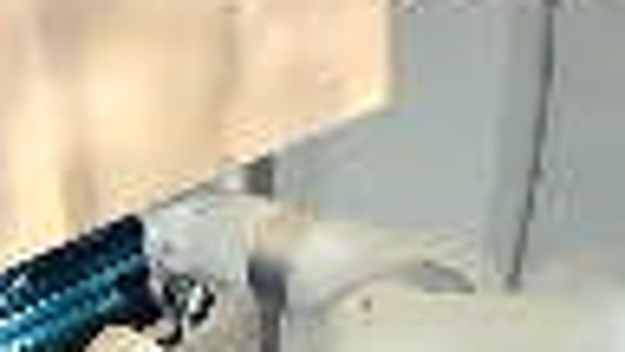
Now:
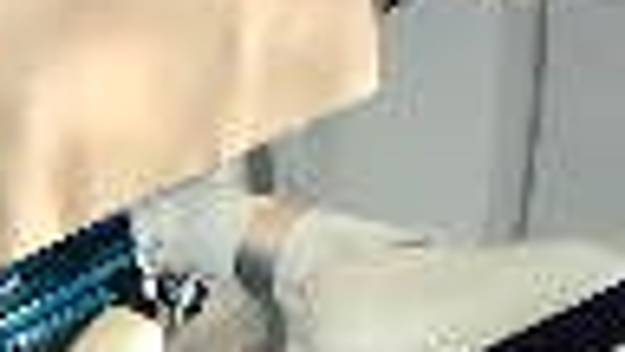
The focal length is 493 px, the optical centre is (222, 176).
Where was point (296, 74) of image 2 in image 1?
[306, 79]
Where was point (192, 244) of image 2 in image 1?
[202, 250]
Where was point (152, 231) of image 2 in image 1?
[163, 235]
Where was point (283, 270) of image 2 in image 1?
[296, 287]
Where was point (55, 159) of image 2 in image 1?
[66, 157]
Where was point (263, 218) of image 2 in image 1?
[273, 226]
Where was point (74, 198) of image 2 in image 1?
[84, 197]
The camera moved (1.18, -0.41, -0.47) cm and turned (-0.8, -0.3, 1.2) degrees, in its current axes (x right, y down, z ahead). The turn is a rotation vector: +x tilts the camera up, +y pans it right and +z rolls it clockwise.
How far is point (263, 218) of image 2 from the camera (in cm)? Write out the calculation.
Same point in image 1: (273, 226)
Lens distortion: small
Corrected for the turn = (273, 226) rotated by (0.8, 0.3, -1.2) degrees = (277, 218)
Disparity in x = 277 - 263 = 14 px
Pixels from centre = 277 - 222 = 55 px
Depth = (focal length · move right - pixels from centre · move ahead) / disparity = (493 · 1.18 - 55 · (-0.47)) / 14 = (581.74 - (-25.85)) / 14 = 607.59 / 14 = 43.4 cm
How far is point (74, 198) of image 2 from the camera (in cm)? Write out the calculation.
Same point in image 1: (84, 197)
Lens distortion: small
Corrected for the turn = (84, 197) rotated by (0.8, 0.3, -1.2) degrees = (87, 193)
Disparity in x = 87 - 74 = 13 px
Pixels from centre = 87 - 222 = -135 px
Depth = (focal length · move right - pixels from centre · move ahead) / disparity = (493 · 1.18 - (-135) · (-0.47)) / 13 = (581.74 - 63.45) / 13 = 518.29 / 13 = 39.9 cm
